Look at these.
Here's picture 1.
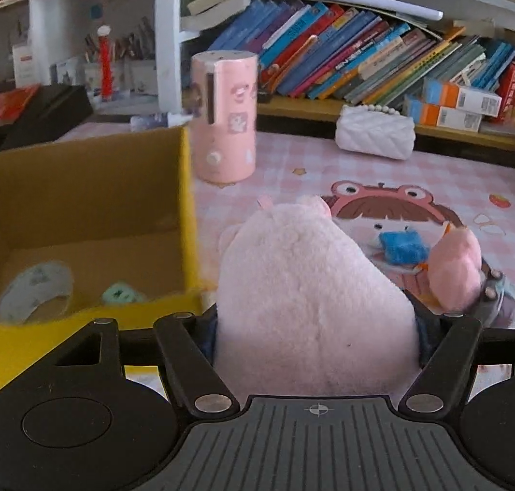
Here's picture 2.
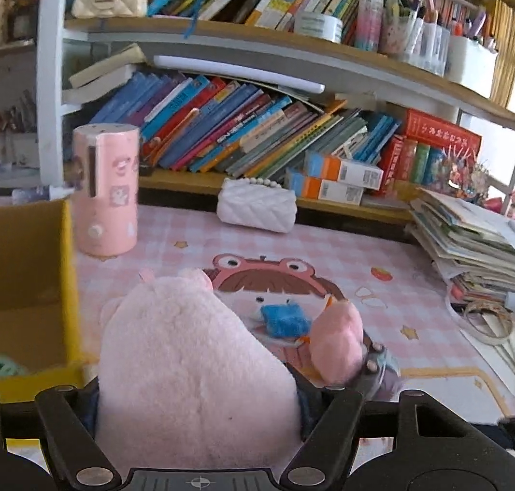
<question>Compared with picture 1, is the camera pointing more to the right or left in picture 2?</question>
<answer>Right</answer>
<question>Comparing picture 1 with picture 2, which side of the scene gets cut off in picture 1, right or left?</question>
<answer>Right</answer>
